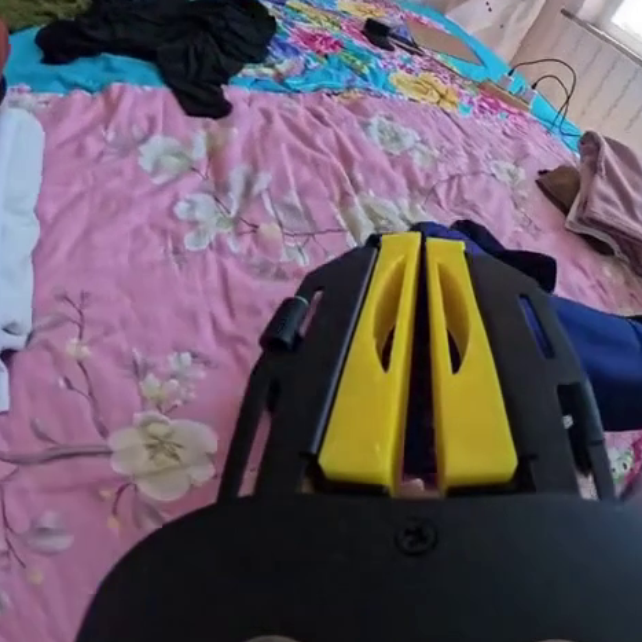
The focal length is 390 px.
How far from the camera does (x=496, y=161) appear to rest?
730mm

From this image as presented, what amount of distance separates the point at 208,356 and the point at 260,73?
2.121 ft

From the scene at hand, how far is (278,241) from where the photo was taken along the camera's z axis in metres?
0.509

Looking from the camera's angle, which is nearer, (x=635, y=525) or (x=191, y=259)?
(x=635, y=525)

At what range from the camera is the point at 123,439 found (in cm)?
33.5

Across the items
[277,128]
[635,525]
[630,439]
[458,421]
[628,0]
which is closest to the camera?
[635,525]

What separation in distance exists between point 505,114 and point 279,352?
117.4 cm

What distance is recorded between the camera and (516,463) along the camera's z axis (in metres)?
0.062

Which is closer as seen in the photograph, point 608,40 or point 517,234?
point 517,234

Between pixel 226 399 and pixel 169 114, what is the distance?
0.483m

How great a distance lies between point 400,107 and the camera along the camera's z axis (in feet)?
2.512

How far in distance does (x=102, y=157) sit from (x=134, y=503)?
442 mm

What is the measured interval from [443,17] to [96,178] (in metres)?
1.816

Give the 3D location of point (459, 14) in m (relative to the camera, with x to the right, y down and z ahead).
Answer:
(0.612, -1.502, 1.414)

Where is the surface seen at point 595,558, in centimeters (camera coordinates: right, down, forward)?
(3.6, 3.8, 4.2)

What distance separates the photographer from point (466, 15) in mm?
1413

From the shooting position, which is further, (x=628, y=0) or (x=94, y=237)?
(x=628, y=0)

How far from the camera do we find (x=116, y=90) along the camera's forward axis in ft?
1.894

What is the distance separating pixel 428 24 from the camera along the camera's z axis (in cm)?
127.6

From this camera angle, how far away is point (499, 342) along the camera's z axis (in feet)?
0.259

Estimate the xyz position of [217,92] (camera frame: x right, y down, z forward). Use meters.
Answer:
(-0.209, -0.394, 0.623)

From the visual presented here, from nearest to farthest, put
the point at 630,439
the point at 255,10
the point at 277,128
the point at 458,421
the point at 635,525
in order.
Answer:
the point at 635,525, the point at 458,421, the point at 630,439, the point at 277,128, the point at 255,10

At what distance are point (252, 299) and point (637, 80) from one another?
1891mm
